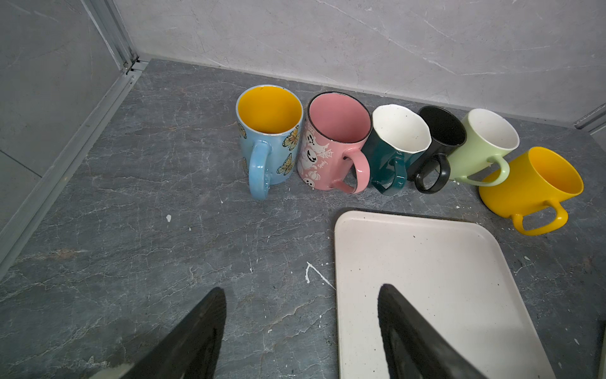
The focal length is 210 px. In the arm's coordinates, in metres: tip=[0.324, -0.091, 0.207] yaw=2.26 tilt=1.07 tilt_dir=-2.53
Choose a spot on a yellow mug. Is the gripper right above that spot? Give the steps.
Yellow mug: at (543, 180)
Spot straight below the gripper: (276, 323)
Error right in the picture ≈ 0.364 m
Error up in the picture ≈ 0.156 m
Picture right, in the arm's axes = (cos(yaw), sin(yaw)) = (cos(2.26), sin(2.26)) = (-0.636, 0.772)
Picture up, in the arm's axes = (-sin(yaw), cos(yaw)) = (-0.772, -0.636)
Move = error right * picture right + error up * picture up = 0.364 * (-0.636, 0.772) + 0.156 * (-0.772, -0.636) = (-0.352, 0.182) m
Target = tip + move = (0.324, -0.091) + (-0.352, 0.182) = (-0.028, 0.091) m
Distance to move = sqrt((-0.352)^2 + 0.182^2) = 0.396 m
Lined up (within 0.02 m)? 0.396 >= 0.02, so no
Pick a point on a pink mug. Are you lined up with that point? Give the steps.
Pink mug: at (337, 129)
Spot straight below the gripper: (276, 323)
Error right in the picture ≈ 0.075 m
Error up in the picture ≈ 0.235 m
Picture right, in the arm's axes = (cos(yaw), sin(yaw)) = (cos(2.26), sin(2.26)) = (-0.636, 0.772)
Picture up, in the arm's axes = (-sin(yaw), cos(yaw)) = (-0.772, -0.636)
Move = error right * picture right + error up * picture up = 0.075 * (-0.636, 0.772) + 0.235 * (-0.772, -0.636) = (-0.229, -0.092) m
Target = tip + move = (0.324, -0.091) + (-0.229, -0.092) = (0.095, -0.183) m
Distance to move = sqrt((-0.229)^2 + (-0.092)^2) = 0.247 m
Lined up (within 0.02 m)? 0.247 >= 0.02, so no
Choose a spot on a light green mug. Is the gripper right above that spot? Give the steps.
Light green mug: at (476, 152)
Spot straight below the gripper: (276, 323)
Error right in the picture ≈ 0.296 m
Error up in the picture ≈ 0.210 m
Picture right, in the arm's axes = (cos(yaw), sin(yaw)) = (cos(2.26), sin(2.26)) = (-0.636, 0.772)
Picture up, in the arm's axes = (-sin(yaw), cos(yaw)) = (-0.772, -0.636)
Move = error right * picture right + error up * picture up = 0.296 * (-0.636, 0.772) + 0.210 * (-0.772, -0.636) = (-0.350, 0.095) m
Target = tip + move = (0.324, -0.091) + (-0.350, 0.095) = (-0.026, 0.004) m
Distance to move = sqrt((-0.350)^2 + 0.095^2) = 0.363 m
Lined up (within 0.02 m)? 0.363 >= 0.02, so no
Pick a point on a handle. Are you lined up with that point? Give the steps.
Handle: at (262, 149)
Spot straight below the gripper: (276, 323)
Error right in the picture ≈ -0.033 m
Error up in the picture ≈ 0.154 m
Picture right, in the arm's axes = (cos(yaw), sin(yaw)) = (cos(2.26), sin(2.26)) = (-0.636, 0.772)
Picture up, in the arm's axes = (-sin(yaw), cos(yaw)) = (-0.772, -0.636)
Move = error right * picture right + error up * picture up = -0.033 * (-0.636, 0.772) + 0.154 * (-0.772, -0.636) = (-0.098, -0.123) m
Target = tip + move = (0.324, -0.091) + (-0.098, -0.123) = (0.226, -0.214) m
Distance to move = sqrt((-0.098)^2 + (-0.123)^2) = 0.157 m
Lined up (within 0.02 m)? 0.157 >= 0.02, so no
